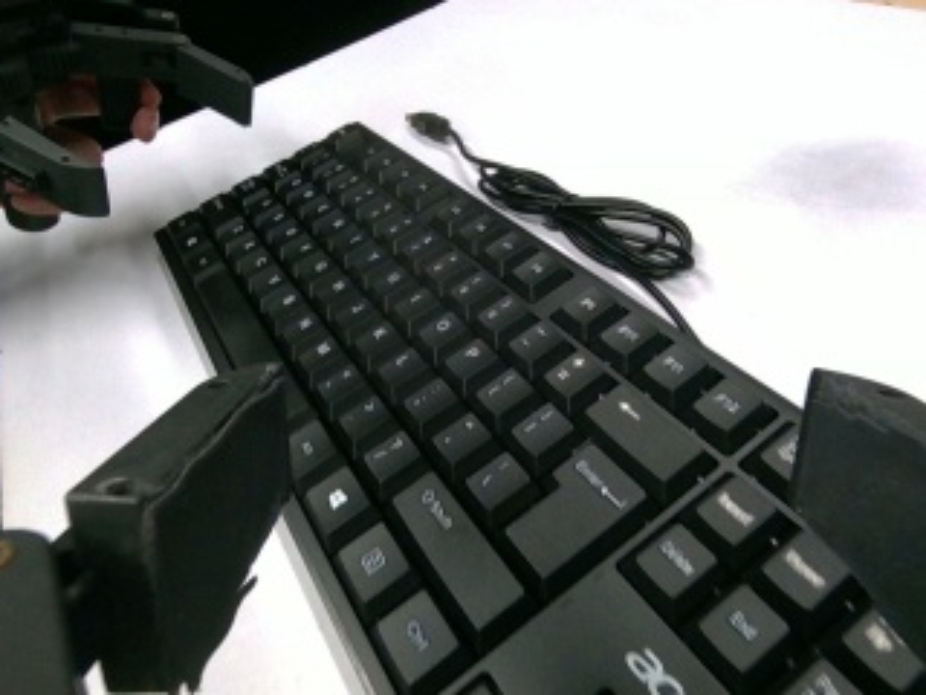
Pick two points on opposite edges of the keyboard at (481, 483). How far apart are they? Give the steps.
Actual size ≈ 12.9 cm
Opposite edges: (312, 566), (728, 362)
Apparent size = √((728 − 312)² + (566 − 362)²) = 463 px
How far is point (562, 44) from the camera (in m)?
0.418
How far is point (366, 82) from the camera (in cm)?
45.1
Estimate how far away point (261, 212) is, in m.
0.311
